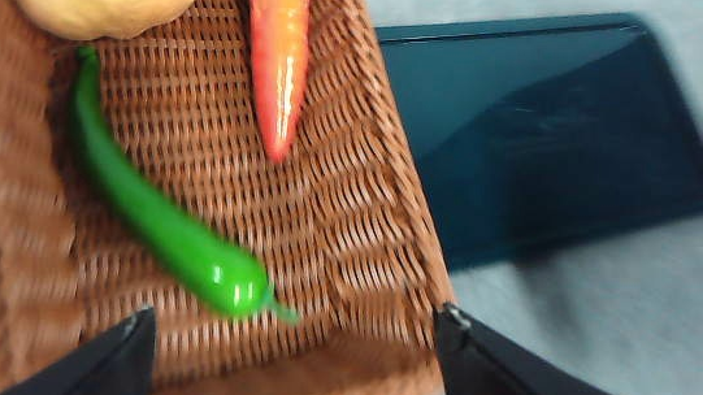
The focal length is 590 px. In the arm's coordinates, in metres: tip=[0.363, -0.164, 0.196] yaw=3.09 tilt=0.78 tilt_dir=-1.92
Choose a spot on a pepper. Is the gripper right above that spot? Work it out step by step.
Pepper: at (160, 220)
Going straight down, the gripper lands at: (205, 386)
Gap right in the image ≈ -0.027 m
Gap up in the image ≈ 0.072 m
Image right, in the arm's axes = (cos(yaw), sin(yaw)) = (cos(3.09), sin(3.09)) = (-0.999, 0.052)
Image up, in the arm's axes = (-sin(yaw), cos(yaw)) = (-0.052, -0.999)
Move = gap right * image right + gap up * image up = -0.027 * (-0.999, 0.052) + 0.072 * (-0.052, -0.999) = (0.023, -0.073) m
Target = tip + move = (0.363, -0.164) + (0.023, -0.073) = (0.386, -0.237) m
Distance to move = sqrt(0.023^2 + (-0.073)^2) = 0.077 m
Lined up (within 0.02 m)? 0.077 >= 0.02, so no
